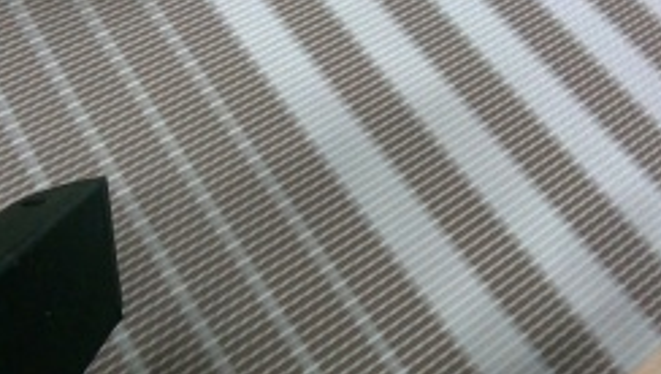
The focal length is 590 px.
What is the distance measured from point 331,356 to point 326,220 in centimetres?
2.6

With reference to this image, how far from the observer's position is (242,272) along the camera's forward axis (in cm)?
11.4

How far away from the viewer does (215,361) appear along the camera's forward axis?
0.353 feet

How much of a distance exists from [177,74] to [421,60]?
0.055m

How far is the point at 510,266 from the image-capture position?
116mm

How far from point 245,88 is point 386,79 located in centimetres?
3.2

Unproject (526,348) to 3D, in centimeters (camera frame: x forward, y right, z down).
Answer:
(11.0, 3.7, 3.1)

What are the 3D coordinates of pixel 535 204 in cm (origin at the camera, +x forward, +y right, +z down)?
(12.2, 4.3, 0.4)

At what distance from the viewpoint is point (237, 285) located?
4.45 inches

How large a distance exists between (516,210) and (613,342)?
0.031m

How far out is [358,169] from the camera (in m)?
0.124

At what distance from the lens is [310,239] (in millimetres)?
117

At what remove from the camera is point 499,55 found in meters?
0.136

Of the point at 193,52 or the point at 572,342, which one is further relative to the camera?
the point at 193,52

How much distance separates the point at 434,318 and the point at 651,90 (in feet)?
0.249

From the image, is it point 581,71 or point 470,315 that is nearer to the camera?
point 470,315

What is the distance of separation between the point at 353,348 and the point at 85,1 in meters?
0.100

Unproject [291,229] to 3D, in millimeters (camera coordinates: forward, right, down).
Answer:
(118, -8, 8)

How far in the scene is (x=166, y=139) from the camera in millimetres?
125

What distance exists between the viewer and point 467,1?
0.467 ft

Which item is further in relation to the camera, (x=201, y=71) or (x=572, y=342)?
(x=201, y=71)
